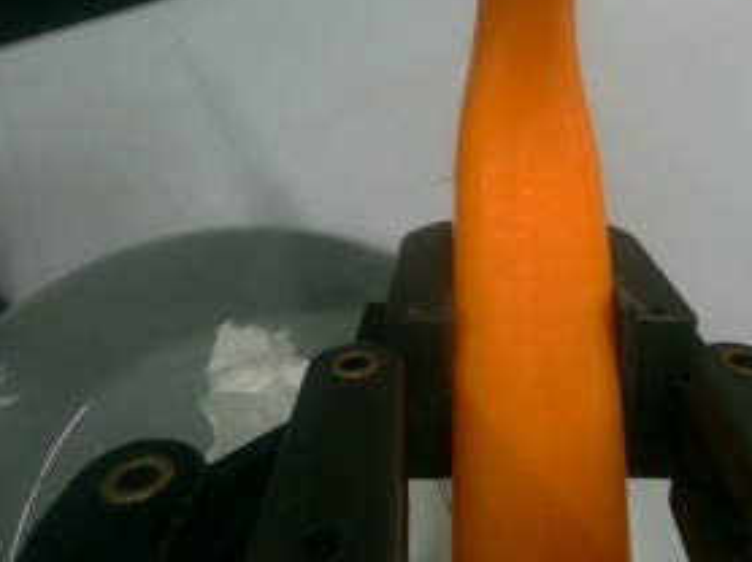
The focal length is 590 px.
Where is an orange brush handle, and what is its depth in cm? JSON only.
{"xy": [539, 452], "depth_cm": 7.4}
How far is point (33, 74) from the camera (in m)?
0.32
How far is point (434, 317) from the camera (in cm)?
7.8
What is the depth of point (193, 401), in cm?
20.4
